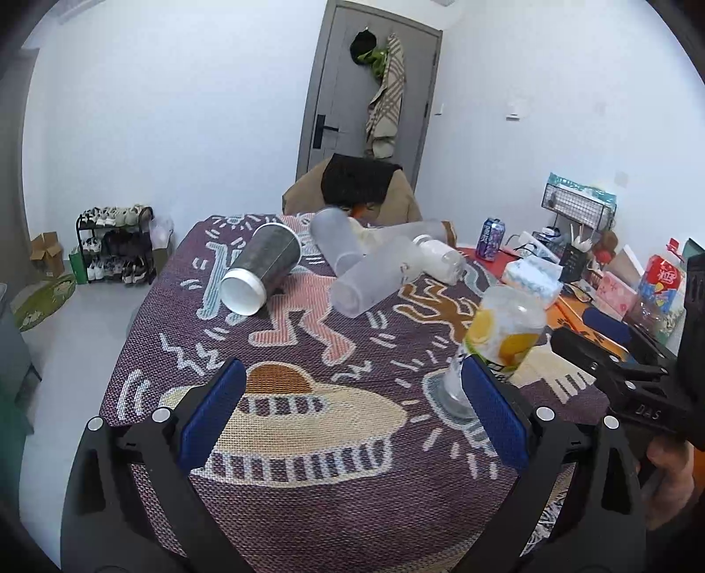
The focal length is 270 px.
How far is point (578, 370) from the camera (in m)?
0.317
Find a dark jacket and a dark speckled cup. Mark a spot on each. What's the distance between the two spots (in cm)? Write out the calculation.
Dark jacket: pixel (359, 185), depth ≈ 109.0 cm
Dark speckled cup: pixel (262, 269), depth ≈ 33.4 cm
Offset across the image ≈ 41.5 cm
Depth offset = 109.0 - 33.4 = 75.6 cm
Distance = sqrt(offset across the image^2 + depth offset^2) = sqrt(41.5^2 + 75.6^2) = 86.2 cm
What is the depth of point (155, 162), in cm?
131.6
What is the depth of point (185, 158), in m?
1.395
